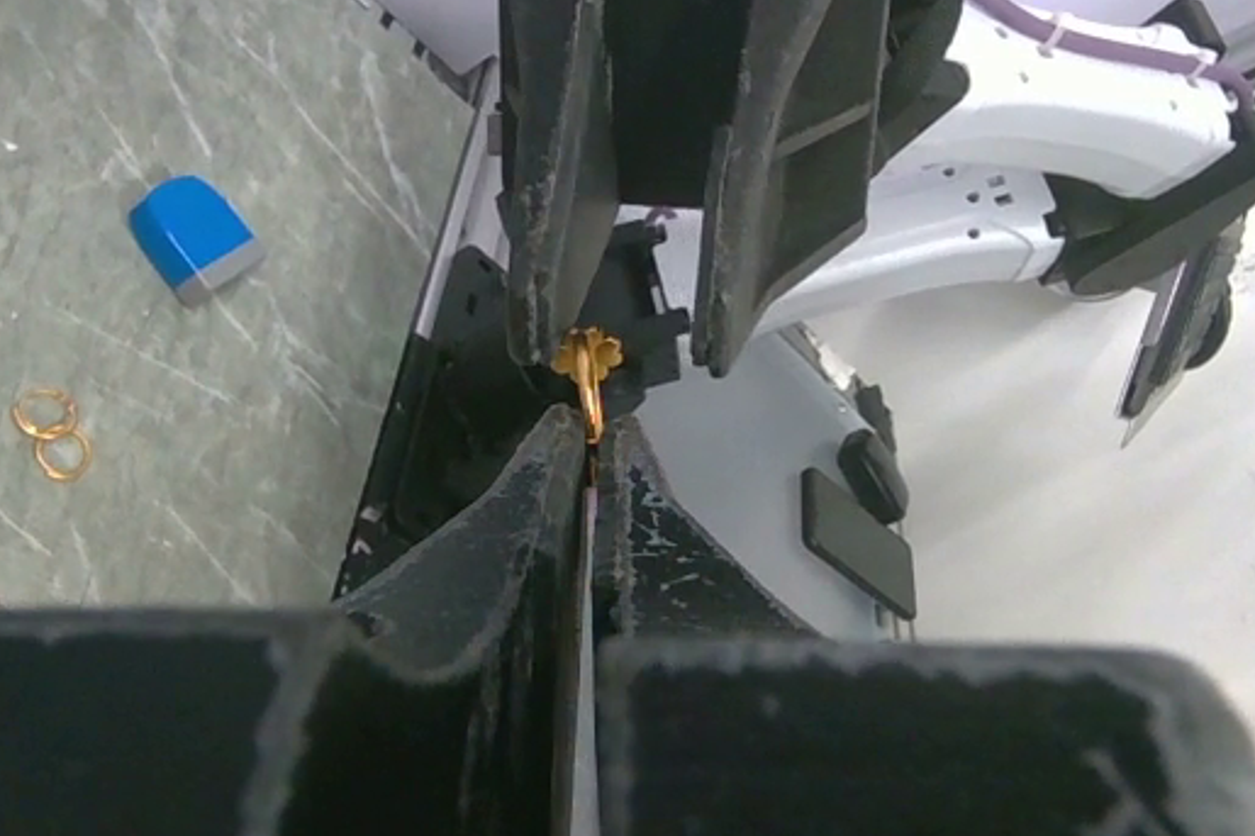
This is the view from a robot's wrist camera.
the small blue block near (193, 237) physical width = 4.4 centimetres
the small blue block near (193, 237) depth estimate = 47.3 centimetres
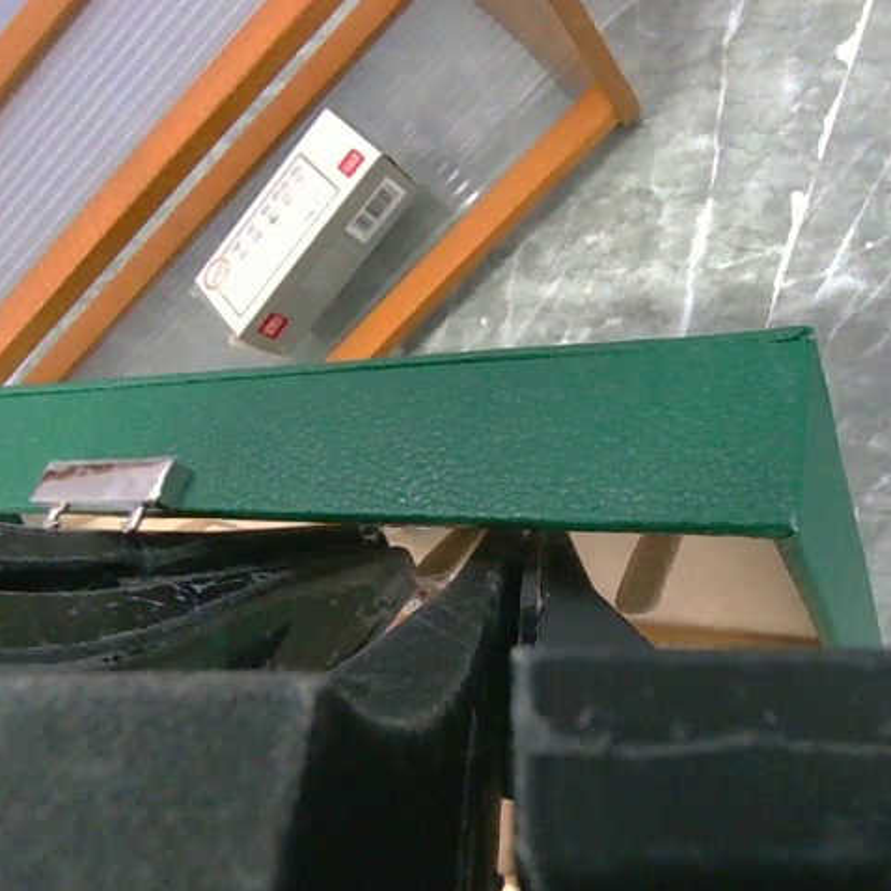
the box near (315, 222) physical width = 6.2 centimetres
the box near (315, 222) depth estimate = 38.2 centimetres
